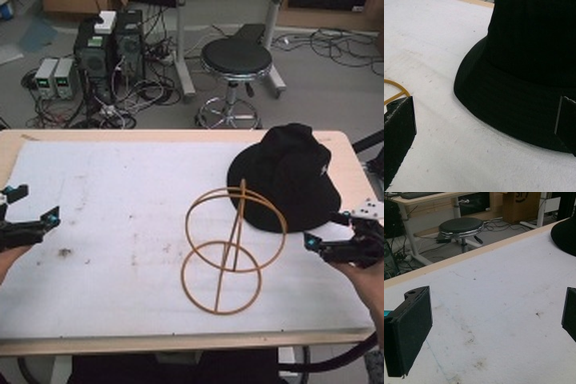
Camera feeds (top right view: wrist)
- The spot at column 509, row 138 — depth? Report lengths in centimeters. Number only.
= 19.9
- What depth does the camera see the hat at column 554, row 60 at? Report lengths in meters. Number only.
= 0.181
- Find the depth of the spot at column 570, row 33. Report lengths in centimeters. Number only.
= 16.2
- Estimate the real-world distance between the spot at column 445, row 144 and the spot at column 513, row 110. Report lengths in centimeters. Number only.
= 8.7
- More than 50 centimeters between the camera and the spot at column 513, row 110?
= no
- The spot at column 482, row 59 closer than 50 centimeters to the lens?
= yes
